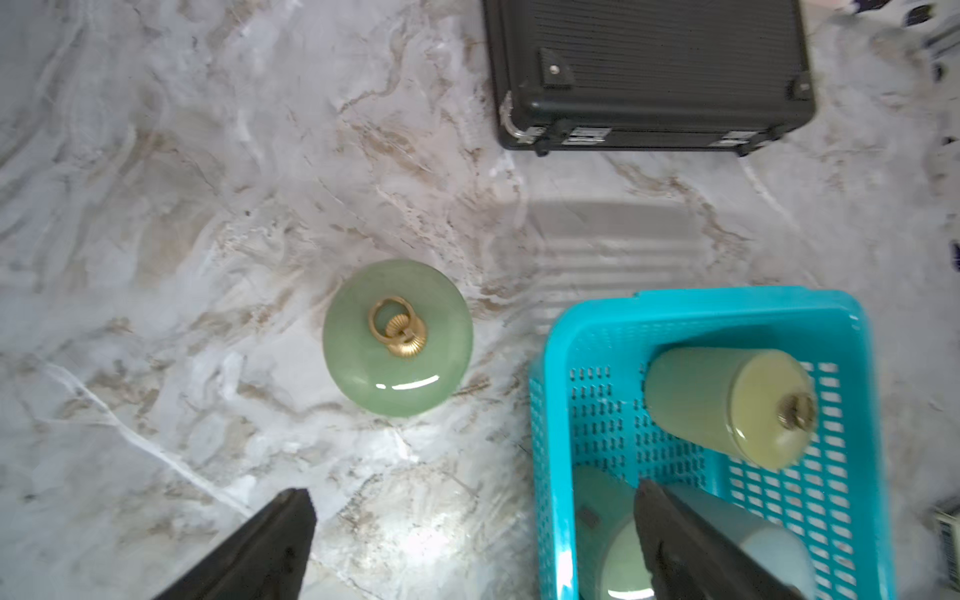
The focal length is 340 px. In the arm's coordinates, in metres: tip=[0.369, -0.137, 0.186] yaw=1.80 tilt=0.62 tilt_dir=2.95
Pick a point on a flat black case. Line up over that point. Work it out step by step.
Flat black case: pixel (649, 72)
Going straight down, the gripper lands at: (412, 402)
Error right in the picture ≈ 0.170 m
Error up in the picture ≈ 0.235 m
Picture right, in the arm's axes = (cos(yaw), sin(yaw)) = (cos(1.80), sin(1.80)) = (-0.227, 0.974)
Picture up, in the arm's axes = (-sin(yaw), cos(yaw)) = (-0.974, -0.227)
Move = error right × picture right + error up × picture up = 0.170 × (-0.227, 0.974) + 0.235 × (-0.974, -0.227) = (-0.267, 0.112) m
New position = tip + move = (0.369, -0.137) + (-0.267, 0.112) = (0.102, -0.025) m
Length of the move = √((-0.267)² + 0.112²) = 0.290 m
Already lined up (within 0.02 m)? 0.290 ≥ 0.02, so no
